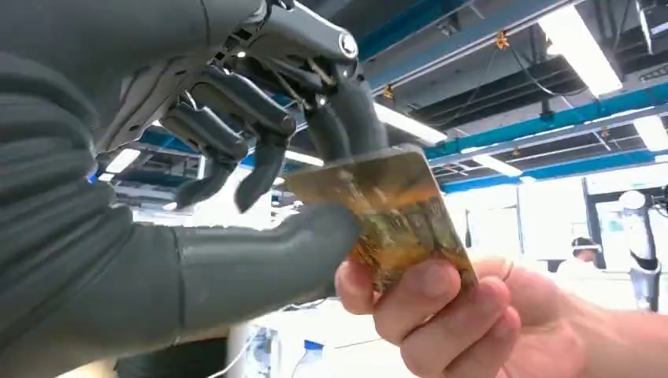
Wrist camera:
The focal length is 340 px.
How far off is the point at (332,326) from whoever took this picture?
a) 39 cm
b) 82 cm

a

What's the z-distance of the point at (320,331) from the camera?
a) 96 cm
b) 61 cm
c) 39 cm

c

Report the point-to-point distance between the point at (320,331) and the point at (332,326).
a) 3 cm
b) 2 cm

b

